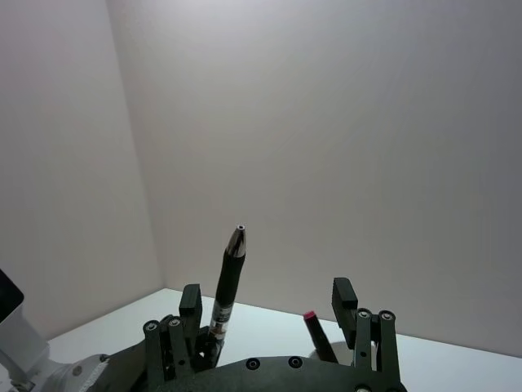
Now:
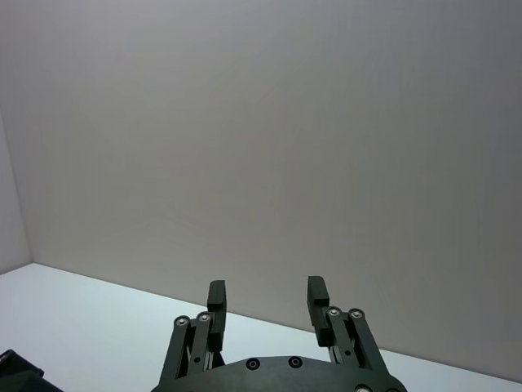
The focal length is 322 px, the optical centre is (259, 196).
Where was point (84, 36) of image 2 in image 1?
[192, 117]
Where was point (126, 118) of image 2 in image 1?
[225, 170]
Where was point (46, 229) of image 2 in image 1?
[170, 261]
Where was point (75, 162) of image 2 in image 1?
[189, 208]
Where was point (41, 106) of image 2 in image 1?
[164, 169]
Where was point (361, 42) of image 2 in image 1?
[396, 92]
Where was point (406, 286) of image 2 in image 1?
[469, 285]
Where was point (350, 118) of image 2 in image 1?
[397, 150]
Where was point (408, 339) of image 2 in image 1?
[481, 335]
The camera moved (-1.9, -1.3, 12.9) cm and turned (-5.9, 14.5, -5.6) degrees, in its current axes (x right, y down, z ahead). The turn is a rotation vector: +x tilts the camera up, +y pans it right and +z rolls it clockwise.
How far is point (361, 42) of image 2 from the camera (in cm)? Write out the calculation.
In image 1: (396, 92)
Lens distortion: small
Corrected for the turn = (396, 92) rotated by (5.9, -14.5, 5.6) degrees = (321, 73)
Disparity in x = 321 - 361 = -40 px
Pixels from centre = 321 - 259 = 62 px
Depth = (focal length · move right - pixels from centre · move ahead) / disparity = (322 · (-1.9) - 62 · 12.9) / (-40) = (-611.8 - 799.8) / (-40) = -1411.6 / (-40) = 35.3 cm
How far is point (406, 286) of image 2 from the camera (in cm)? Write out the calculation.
In image 1: (469, 285)
Lens distortion: small
Corrected for the turn = (469, 285) rotated by (5.9, -14.5, 5.6) degrees = (358, 256)
Disparity in x = 358 - 406 = -48 px
Pixels from centre = 358 - 259 = 99 px
Depth = (focal length · move right - pixels from centre · move ahead) / disparity = (322 · (-1.9) - 99 · 12.9) / (-48) = (-611.8 - 1277.1) / (-48) = -1888.9 / (-48) = 39.4 cm
